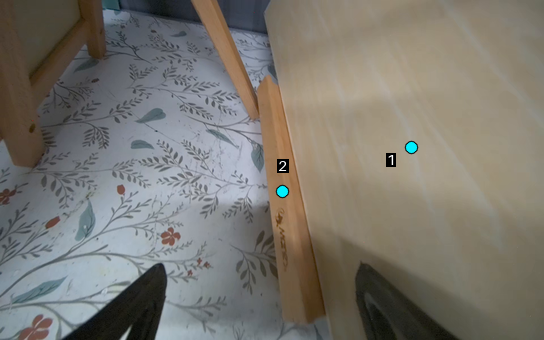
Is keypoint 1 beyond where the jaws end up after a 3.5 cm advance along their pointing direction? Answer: No.
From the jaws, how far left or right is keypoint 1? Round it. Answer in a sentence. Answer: I'd say 7 cm right.
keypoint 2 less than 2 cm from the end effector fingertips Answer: No.
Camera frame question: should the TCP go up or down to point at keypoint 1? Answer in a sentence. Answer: Shift up, then it points at keypoint 1.
